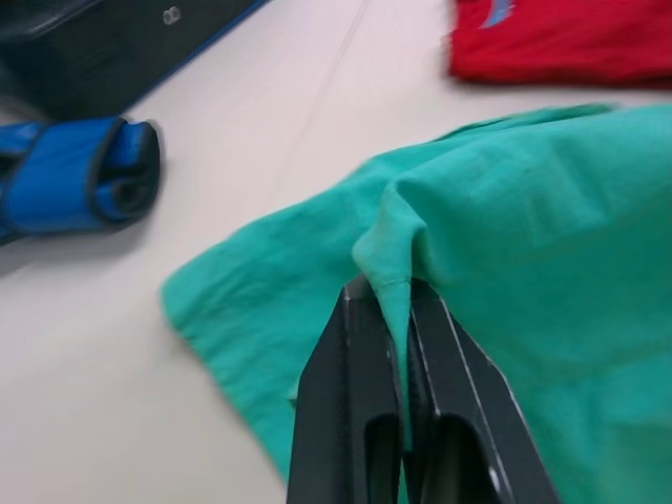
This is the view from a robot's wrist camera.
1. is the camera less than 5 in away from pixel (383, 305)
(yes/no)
Yes
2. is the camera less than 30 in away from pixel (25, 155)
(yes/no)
Yes
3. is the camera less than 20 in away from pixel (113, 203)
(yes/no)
Yes
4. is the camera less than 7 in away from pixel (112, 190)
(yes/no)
No
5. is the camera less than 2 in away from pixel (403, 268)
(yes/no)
No
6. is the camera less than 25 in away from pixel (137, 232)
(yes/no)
Yes
